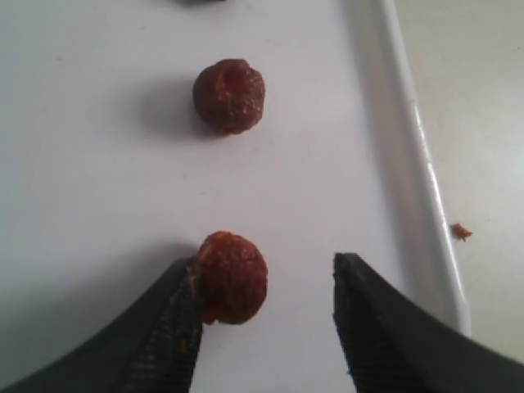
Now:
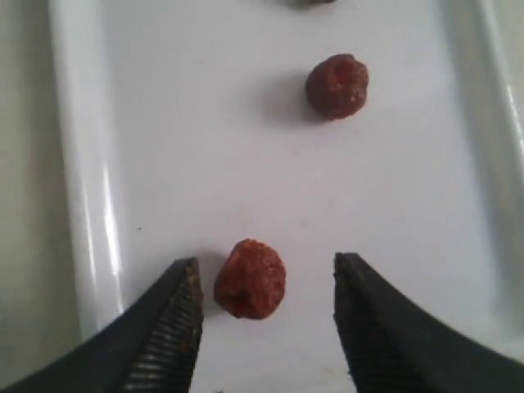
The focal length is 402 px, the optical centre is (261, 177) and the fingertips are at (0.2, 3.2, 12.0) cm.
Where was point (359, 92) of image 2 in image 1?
[254, 103]
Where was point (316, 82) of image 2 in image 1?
[203, 89]
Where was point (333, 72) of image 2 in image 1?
[222, 79]
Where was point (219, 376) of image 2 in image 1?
out of view
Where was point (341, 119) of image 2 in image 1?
[237, 134]
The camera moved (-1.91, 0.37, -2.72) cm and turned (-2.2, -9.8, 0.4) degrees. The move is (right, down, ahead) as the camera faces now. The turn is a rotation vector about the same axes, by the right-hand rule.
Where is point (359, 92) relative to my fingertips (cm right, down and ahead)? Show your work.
In image 1: (254, 103)
Lens distortion: small
Without the rotation = (254, 103) rotated by (2.2, 9.8, -0.4) degrees = (323, 86)
Parallax in x = 323 - 359 = -36 px
Pixels from centre = 323 - 261 = 62 px
Depth = (focal length · move right - pixels from centre · move ahead) / parallax = (402 · (-1.91) - 62 · (-2.72)) / (-36) = (-767.82 - (-168.64)) / (-36) = -599.18 / (-36) = 16.6 cm
Right of the camera = (x - centre x) · depth / focal length = (359 - 261) · 16.6 / 402 = 4.0 cm
Down from the camera = (y - centre y) · depth / focal length = (92 - 177) · 16.6 / 402 = -3.5 cm
From the fingertips = (right, down, depth) - fingertips = (4.0, -3.5, 16.6) - (0.2, 3.2, 12.0) = (3.8, -6.7, 4.6) cm
Would closing now pinch that exact spot? no
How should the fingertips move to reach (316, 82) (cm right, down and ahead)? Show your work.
In image 1: (203, 89)
Lens distortion: small
Without the rotation = (203, 89) rotated by (2.2, 9.8, -0.4) degrees = (271, 74)
Parallax in x = 271 - 316 = -45 px
Pixels from centre = 271 - 261 = 10 px
Depth = (focal length · move right - pixels from centre · move ahead) / parallax = (402 · (-1.91) - 10 · (-2.72)) / (-45) = (-767.82 - (-27.2)) / (-45) = -740.62 / (-45) = 16.5 cm
Right of the camera = (x - centre x) · depth / focal length = (316 - 261) · 16.5 / 402 = 2.3 cm
Down from the camera = (y - centre y) · depth / focal length = (82 - 177) · 16.5 / 402 = -3.9 cm
From the fingertips = (right, down, depth) - fingertips = (2.3, -3.9, 16.5) - (0.2, 3.2, 12.0) = (2.1, -7.1, 4.5) cm
Would closing now pinch that exact spot? no
